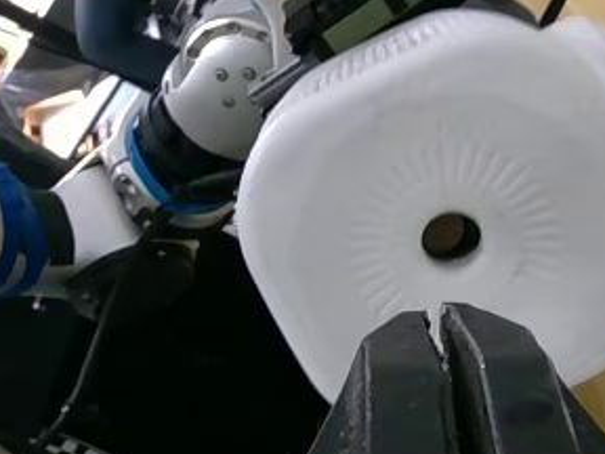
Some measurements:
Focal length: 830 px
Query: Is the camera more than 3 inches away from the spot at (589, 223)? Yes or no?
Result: yes
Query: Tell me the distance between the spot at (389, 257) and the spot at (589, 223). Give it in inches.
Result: about 1.3 inches
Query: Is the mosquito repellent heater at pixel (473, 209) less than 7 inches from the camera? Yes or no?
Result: yes
